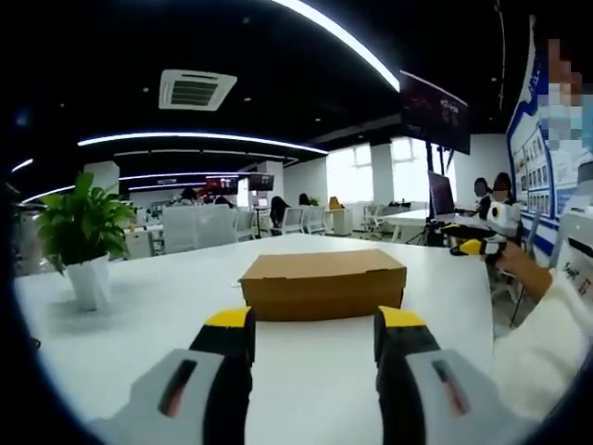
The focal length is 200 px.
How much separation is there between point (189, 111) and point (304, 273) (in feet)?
11.330

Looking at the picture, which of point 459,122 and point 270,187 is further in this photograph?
point 270,187

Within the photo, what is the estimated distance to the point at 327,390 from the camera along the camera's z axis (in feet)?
0.555

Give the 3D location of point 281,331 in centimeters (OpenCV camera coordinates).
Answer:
(-5.2, 18.4, 30.0)

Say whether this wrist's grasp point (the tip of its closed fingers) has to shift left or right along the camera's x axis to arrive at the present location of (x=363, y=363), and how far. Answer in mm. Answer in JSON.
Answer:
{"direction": "right", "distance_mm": 75}

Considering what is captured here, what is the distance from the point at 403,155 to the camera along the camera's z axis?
173.87 inches

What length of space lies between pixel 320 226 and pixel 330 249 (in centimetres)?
321.1

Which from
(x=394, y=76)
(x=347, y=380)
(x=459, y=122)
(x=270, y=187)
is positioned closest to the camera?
(x=347, y=380)

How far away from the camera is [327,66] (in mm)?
1983

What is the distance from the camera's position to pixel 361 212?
525.8 cm

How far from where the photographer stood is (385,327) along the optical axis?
81 mm

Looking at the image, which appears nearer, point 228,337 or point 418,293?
point 228,337

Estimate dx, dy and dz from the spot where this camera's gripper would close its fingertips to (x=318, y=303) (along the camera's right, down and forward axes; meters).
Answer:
(0.016, 0.089, 0.202)

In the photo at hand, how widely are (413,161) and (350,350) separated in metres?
5.060

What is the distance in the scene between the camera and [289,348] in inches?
10.06

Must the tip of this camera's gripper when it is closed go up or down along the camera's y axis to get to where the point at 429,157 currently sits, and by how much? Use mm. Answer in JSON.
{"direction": "up", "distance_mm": 435}

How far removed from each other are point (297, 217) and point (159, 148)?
3.962 m

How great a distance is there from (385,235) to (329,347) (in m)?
4.507

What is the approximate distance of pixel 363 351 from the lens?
236 millimetres

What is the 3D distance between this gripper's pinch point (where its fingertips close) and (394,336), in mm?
67

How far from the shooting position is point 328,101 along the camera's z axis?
299.7 cm

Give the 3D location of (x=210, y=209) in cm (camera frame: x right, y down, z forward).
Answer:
(-62.0, -9.9, 109.2)

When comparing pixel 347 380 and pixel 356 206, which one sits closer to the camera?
pixel 347 380

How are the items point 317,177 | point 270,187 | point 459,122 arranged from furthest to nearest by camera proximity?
point 317,177
point 270,187
point 459,122

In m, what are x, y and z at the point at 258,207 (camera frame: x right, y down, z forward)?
(-1.047, -0.359, 3.827)

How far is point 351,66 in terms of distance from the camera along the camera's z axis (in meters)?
1.978

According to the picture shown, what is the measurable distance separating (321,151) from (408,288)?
5.595 metres
